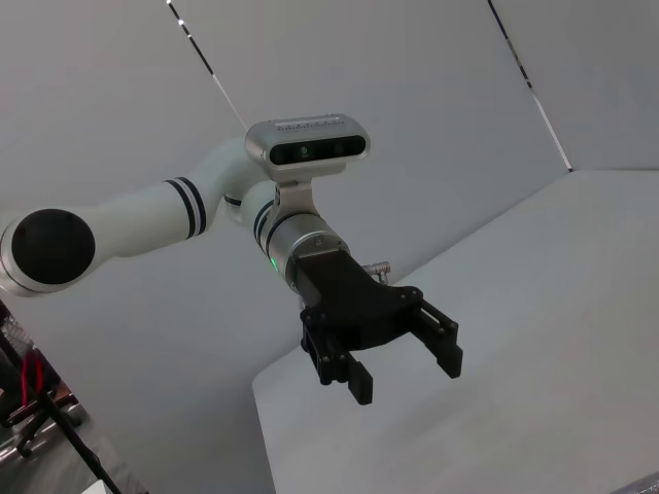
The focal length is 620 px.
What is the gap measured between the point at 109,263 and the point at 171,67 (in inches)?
11.03

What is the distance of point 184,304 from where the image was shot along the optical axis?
89.6 centimetres

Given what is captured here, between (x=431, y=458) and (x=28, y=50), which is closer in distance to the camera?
(x=431, y=458)

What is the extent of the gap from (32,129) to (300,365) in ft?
1.536

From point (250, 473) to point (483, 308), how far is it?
1.553 feet

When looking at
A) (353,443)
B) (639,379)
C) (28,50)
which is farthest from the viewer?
(28,50)

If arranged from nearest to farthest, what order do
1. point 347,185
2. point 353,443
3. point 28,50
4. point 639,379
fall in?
point 639,379
point 353,443
point 28,50
point 347,185

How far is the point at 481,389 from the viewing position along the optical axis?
57.2 centimetres

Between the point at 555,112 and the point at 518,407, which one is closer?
the point at 518,407

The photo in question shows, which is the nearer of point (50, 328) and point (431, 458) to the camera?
point (431, 458)

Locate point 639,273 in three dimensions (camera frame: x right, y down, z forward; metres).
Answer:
(0.293, 0.024, 0.609)

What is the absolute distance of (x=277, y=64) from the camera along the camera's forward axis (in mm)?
878

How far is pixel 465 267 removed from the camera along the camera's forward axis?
0.862m

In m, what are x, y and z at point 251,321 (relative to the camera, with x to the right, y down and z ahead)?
(-0.125, 0.109, 0.922)

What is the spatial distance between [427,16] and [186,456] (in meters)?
0.735

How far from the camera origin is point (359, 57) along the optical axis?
898 mm

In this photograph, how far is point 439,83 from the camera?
3.037ft

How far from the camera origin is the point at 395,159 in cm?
93.5

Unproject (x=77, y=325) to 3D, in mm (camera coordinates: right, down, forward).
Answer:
(-357, 107, 868)

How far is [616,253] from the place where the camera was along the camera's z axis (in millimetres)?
668

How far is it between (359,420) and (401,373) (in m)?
0.074

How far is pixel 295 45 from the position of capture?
2.884 feet

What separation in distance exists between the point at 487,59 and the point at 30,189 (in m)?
0.667
